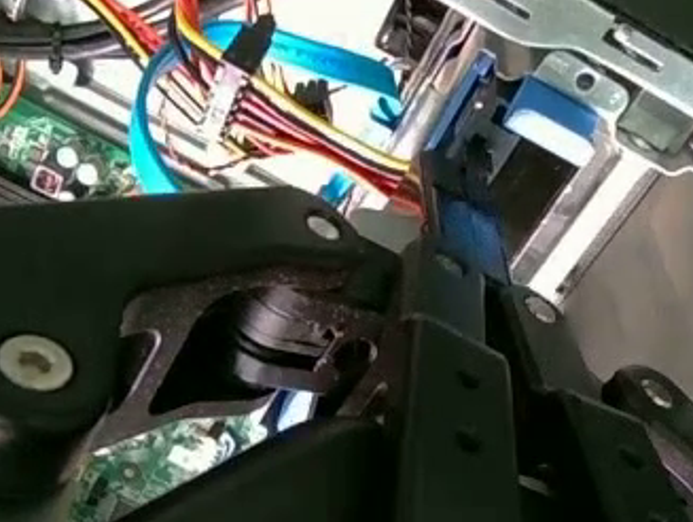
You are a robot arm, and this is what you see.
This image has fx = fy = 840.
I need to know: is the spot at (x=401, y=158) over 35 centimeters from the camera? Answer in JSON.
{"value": false}

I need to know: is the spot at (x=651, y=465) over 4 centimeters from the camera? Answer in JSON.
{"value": true}

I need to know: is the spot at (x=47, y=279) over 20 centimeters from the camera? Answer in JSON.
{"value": false}

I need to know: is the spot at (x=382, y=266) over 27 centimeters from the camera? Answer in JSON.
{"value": false}

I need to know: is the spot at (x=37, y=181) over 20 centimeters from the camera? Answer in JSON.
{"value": true}

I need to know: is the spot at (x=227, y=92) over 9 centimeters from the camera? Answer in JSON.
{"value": true}

